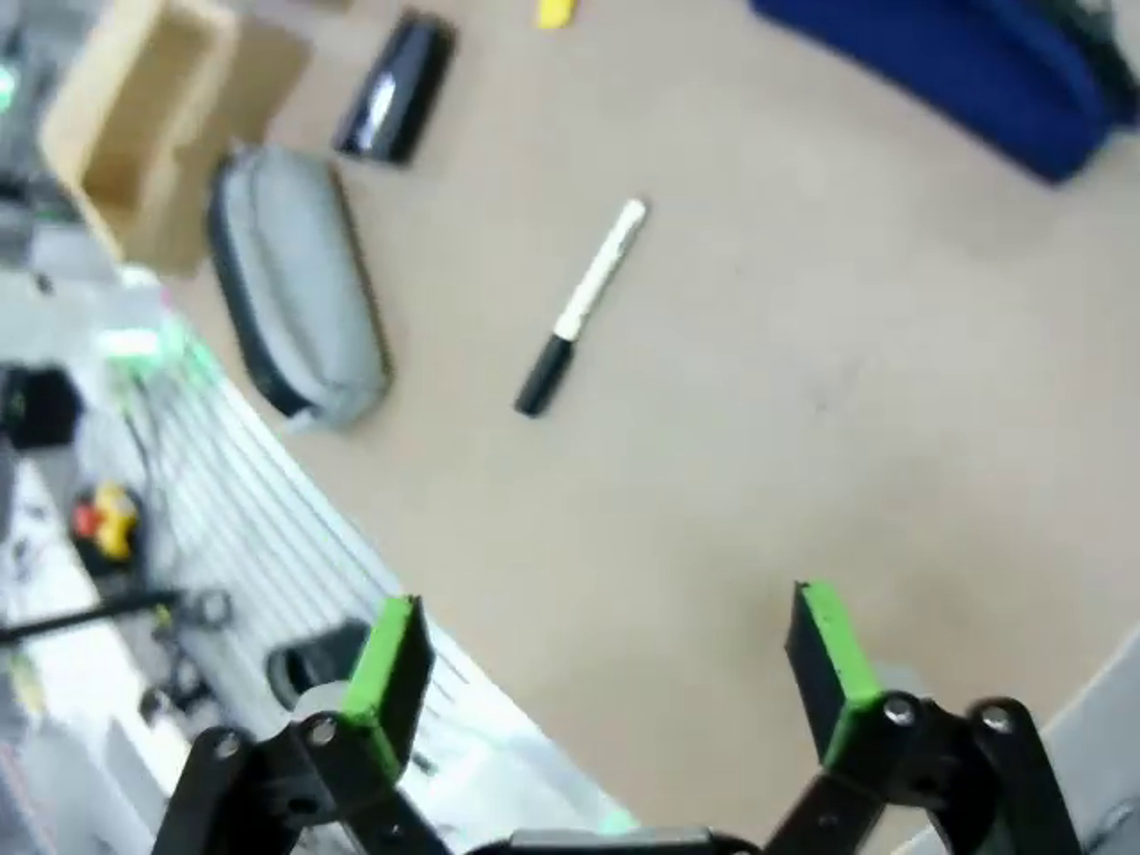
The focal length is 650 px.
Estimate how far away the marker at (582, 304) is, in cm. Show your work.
True span ≈ 13.6 cm
Opposite edges: (526, 414), (637, 198)
Span in pixels = √((637 - 526)² + (414 - 198)²) = 243 px
Distance from the camera = focal length · true span / span in pixels = 650 · 13.6 / 243 = 36.4 cm
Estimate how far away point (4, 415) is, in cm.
163.2
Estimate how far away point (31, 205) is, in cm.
156.6
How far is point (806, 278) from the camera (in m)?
0.313
